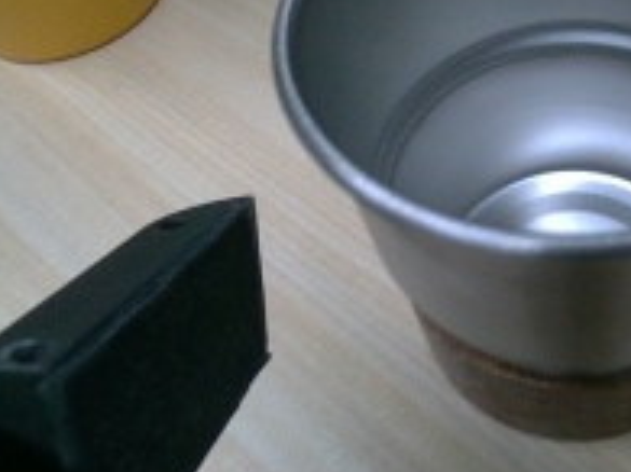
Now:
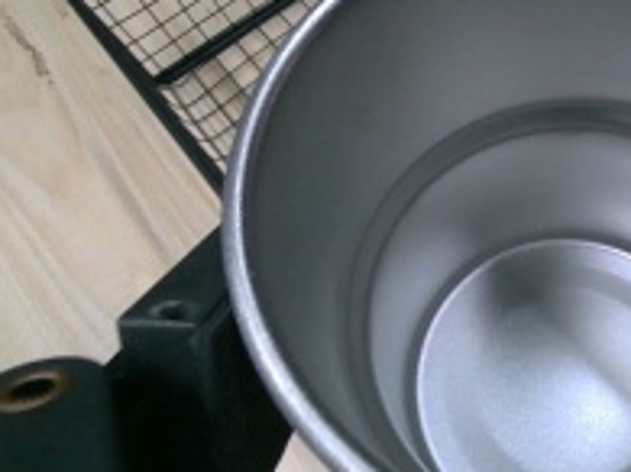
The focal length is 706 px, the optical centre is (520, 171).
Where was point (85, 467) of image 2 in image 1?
on the gripper
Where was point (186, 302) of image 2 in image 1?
on the gripper
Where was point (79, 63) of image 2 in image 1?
out of view
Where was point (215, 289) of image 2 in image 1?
on the gripper
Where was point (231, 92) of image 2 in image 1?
out of view
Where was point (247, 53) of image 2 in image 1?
out of view
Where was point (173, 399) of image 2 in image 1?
on the gripper
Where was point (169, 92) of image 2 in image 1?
out of view
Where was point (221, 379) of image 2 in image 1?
on the gripper
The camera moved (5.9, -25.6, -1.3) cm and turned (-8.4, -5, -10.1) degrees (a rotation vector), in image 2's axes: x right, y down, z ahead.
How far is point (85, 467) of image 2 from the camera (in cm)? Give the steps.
Match in image 1: it moves with the camera, so can't triangulate
Depth by eye ≈ 5.2 cm
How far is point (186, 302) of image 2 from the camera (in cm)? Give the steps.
Match in image 1: it moves with the camera, so can't triangulate
Depth by eye ≈ 6.9 cm
